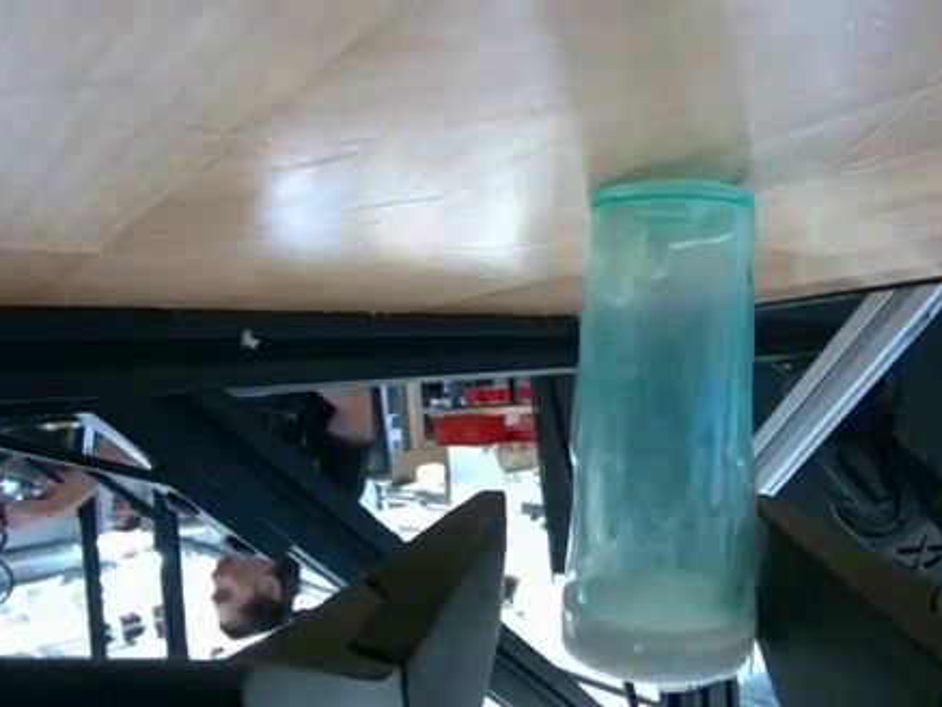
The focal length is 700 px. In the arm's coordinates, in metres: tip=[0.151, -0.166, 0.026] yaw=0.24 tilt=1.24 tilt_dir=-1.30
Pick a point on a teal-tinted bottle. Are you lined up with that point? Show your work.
Teal-tinted bottle: pixel (667, 421)
Where the gripper would land if lowered vertically: (597, 230)
Offset right in the picture: about 0.004 m
Offset up in the picture: about 0.027 m (measured parallel to the ground, though from here the point appears below the landing spot)
Picture right, in the arm's axes = (cos(yaw), sin(yaw)) = (cos(0.24), sin(0.24)) = (0.971, 0.238)
Picture up, in the arm's axes = (-sin(yaw), cos(yaw)) = (-0.238, 0.971)
Move = offset right * picture right + offset up * picture up = 0.004 * (0.971, 0.238) + 0.027 * (-0.238, 0.971) = (-0.003, 0.027) m
Target = tip + move = (0.151, -0.166) + (-0.003, 0.027) = (0.148, -0.139) m
Distance to move = sqrt((-0.003)^2 + 0.027^2) = 0.027 m
Lined up (within 0.02 m)? 0.027 >= 0.02, so no
